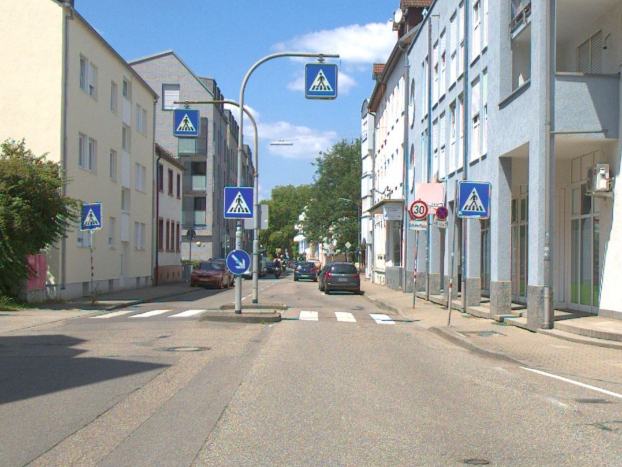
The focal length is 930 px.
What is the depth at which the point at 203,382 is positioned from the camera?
1190 cm

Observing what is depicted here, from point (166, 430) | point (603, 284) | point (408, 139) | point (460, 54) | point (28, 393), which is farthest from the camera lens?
point (408, 139)

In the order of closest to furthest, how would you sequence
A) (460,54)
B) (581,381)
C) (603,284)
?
(581,381), (603,284), (460,54)

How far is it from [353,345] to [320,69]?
8.48 m

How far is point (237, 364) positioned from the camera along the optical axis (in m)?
14.0

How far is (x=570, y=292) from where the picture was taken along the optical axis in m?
23.5

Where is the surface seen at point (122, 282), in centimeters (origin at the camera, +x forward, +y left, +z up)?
(4425, 873, -217)

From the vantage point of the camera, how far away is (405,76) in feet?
149

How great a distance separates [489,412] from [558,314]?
1283 centimetres

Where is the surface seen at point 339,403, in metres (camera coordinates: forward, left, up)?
(10.28, -0.32, -1.78)

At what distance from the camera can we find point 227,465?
7.19m

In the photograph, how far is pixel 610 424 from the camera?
8942mm

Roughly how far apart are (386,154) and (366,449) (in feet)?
158

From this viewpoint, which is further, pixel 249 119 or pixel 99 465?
pixel 249 119

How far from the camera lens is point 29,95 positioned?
3255cm

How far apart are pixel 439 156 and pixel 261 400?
78.8 ft

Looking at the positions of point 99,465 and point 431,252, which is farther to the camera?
point 431,252

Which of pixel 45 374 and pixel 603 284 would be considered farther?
pixel 603 284

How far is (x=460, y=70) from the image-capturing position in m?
29.6

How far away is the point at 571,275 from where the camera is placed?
2328 centimetres

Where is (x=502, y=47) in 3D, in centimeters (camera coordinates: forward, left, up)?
(2333, -484, 448)

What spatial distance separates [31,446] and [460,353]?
9.76 metres

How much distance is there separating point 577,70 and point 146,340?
12023mm
